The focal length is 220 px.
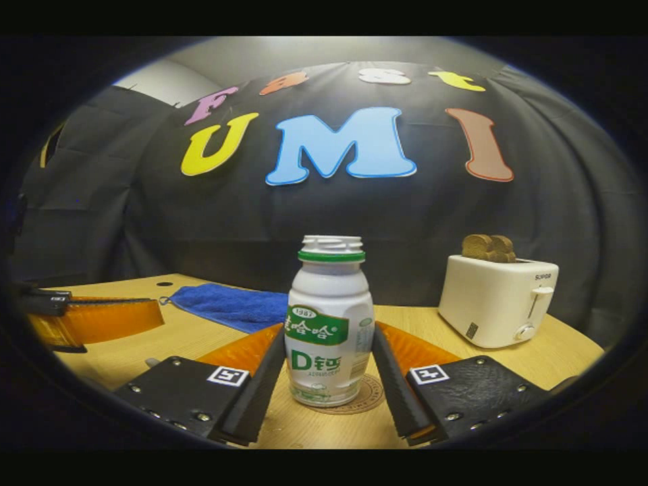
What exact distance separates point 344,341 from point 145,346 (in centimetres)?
29.9

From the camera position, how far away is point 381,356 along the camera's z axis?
0.10m

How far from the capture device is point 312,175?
1.719ft

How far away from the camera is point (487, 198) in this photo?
398 mm

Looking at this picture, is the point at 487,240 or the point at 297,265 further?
the point at 297,265

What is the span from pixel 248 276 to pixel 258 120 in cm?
55.9

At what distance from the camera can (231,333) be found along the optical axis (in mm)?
302

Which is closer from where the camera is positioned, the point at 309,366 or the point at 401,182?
the point at 309,366

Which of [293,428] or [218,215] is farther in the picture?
[218,215]

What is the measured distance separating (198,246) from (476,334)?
2.536 feet

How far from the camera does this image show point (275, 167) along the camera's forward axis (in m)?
0.56

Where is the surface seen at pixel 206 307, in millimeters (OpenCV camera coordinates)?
(-231, 140, 375)

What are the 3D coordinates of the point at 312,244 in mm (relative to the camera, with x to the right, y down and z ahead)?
(-6, 0, 125)

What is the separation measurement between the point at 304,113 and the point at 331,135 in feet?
0.45

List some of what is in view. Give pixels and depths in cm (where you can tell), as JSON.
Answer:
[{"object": "coaster", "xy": [369, 397], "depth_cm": 14.5}, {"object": "water bottle", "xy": [330, 320]}]

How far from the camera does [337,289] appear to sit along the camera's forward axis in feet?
0.38

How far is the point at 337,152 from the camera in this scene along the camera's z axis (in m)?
0.51

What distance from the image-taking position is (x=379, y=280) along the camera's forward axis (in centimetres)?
48.6
